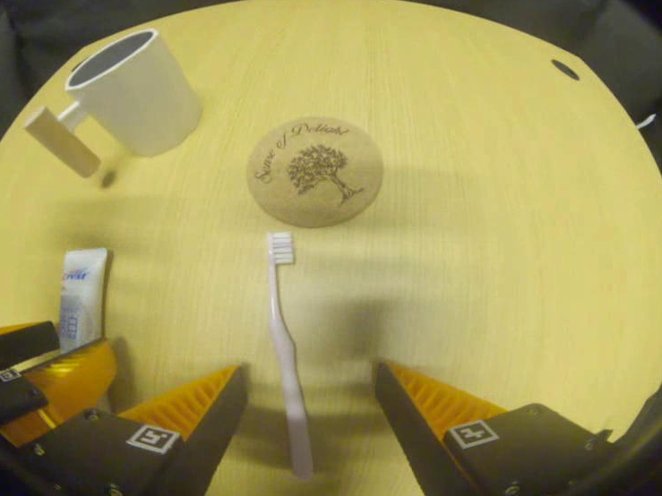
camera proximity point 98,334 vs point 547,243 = point 98,334
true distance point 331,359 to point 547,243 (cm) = 17.9
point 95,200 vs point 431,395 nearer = point 431,395
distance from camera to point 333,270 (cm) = 17.2
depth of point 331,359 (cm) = 15.5
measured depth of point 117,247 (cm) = 17.4
